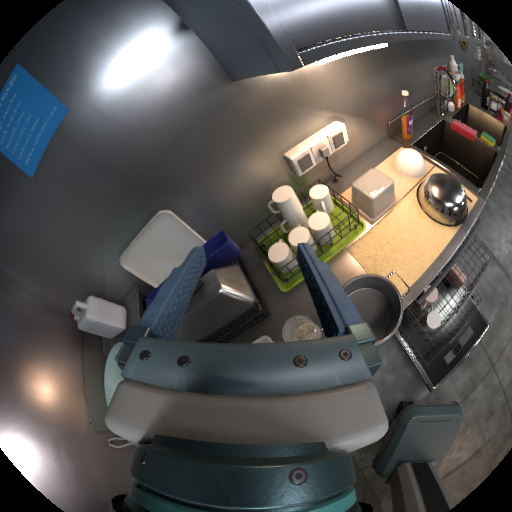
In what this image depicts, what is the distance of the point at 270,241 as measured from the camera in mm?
765

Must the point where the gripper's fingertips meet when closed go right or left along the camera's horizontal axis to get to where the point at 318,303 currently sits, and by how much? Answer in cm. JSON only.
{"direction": "right", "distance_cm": 4.1}

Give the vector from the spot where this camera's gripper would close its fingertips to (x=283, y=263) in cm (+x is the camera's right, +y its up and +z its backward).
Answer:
(9.2, -2.6, -43.8)

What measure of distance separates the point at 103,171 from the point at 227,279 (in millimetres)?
503

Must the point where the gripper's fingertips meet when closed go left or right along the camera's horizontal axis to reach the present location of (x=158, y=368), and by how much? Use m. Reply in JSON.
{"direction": "left", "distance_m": 0.027}

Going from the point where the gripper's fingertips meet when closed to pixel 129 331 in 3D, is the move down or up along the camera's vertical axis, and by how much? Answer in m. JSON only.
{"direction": "down", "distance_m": 0.037}

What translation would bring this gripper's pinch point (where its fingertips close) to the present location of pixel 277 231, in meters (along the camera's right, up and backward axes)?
(0.095, 0.101, -0.636)

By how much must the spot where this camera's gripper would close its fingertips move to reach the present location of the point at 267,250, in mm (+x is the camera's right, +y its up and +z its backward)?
(52, 20, -623)

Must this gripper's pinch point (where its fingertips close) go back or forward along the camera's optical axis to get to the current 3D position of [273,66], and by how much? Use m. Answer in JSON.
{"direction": "forward", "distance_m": 0.044}

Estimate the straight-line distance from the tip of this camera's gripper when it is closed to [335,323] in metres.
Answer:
0.10

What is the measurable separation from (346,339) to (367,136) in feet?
3.26

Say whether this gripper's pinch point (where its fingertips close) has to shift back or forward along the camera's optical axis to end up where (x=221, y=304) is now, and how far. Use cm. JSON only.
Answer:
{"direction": "forward", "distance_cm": 37.3}

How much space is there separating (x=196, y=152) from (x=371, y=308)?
0.71m

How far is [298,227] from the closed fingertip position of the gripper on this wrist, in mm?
478

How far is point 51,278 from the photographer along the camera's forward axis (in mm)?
487

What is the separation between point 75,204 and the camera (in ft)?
1.32

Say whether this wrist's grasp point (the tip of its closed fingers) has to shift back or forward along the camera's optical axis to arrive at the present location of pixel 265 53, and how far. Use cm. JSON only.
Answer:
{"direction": "forward", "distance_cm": 2.2}

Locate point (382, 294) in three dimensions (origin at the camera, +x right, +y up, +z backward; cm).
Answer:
(39.1, -11.9, -50.0)

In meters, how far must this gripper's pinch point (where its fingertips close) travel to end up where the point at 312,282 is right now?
0.07

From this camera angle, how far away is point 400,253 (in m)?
0.52
